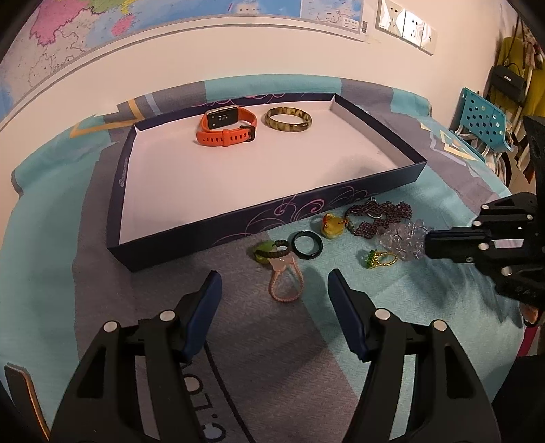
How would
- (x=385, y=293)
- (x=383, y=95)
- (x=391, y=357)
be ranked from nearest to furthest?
1. (x=391, y=357)
2. (x=385, y=293)
3. (x=383, y=95)

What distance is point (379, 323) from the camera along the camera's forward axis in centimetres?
6.8

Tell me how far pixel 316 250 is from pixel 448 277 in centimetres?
12.5

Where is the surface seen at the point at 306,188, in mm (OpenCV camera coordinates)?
(29, -29, 180)

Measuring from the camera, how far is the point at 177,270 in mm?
127

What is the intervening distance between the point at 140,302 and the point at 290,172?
0.163 metres

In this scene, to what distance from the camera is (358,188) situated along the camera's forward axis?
15.6 centimetres

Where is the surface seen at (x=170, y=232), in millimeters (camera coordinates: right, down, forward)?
(-58, 6, 110)

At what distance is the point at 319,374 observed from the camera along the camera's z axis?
0.304 ft

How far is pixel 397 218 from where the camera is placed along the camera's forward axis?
0.541ft

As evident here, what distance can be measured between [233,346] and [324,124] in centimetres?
27.6

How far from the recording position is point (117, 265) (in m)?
0.122

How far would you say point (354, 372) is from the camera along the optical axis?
0.304ft

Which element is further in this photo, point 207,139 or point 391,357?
point 207,139

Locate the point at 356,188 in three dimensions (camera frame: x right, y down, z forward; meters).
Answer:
(0.066, -0.026, 0.155)

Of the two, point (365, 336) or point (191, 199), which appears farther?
point (191, 199)

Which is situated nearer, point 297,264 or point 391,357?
point 391,357

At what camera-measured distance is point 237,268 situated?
0.133 metres

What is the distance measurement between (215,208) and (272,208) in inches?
2.06

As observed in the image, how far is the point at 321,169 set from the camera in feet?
0.647

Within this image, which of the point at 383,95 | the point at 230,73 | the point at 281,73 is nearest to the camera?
the point at 230,73

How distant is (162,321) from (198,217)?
95 millimetres

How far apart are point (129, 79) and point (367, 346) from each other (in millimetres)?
389
